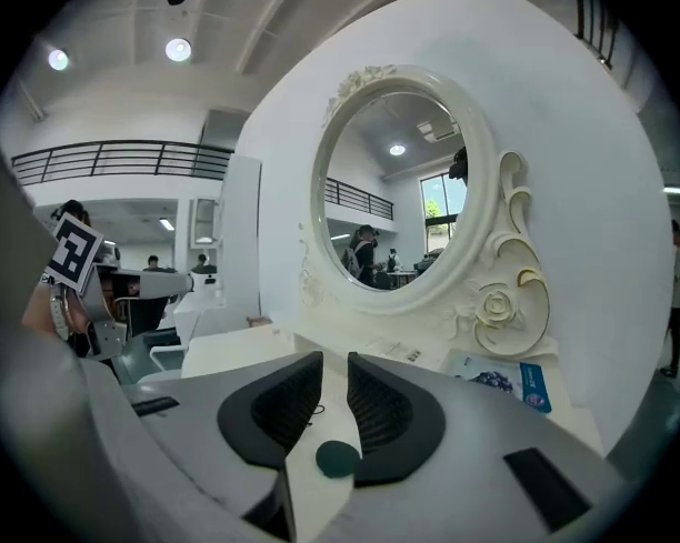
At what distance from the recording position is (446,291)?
249 millimetres

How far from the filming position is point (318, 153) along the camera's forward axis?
49.5cm

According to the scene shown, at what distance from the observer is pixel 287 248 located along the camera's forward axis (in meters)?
0.746

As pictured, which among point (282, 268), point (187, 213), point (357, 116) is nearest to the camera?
point (357, 116)

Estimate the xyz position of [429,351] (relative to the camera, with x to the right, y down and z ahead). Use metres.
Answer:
(0.156, 0.140, 0.257)

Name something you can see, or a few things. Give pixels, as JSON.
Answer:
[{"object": "compact", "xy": [338, 459]}]

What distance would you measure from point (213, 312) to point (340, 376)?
1.035 meters

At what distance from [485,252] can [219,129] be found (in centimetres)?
537.8

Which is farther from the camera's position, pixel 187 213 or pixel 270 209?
pixel 187 213

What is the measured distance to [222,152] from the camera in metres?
2.703

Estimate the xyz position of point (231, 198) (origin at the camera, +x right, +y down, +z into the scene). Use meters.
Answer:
(-0.769, -0.520, 1.003)

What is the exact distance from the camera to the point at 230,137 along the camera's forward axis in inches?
118.48

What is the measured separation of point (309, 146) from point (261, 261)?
805 millimetres

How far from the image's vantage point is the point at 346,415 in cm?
22.9

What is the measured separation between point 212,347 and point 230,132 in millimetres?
5087

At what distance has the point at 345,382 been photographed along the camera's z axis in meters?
0.319

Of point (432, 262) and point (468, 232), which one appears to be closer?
point (468, 232)

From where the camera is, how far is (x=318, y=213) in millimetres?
542
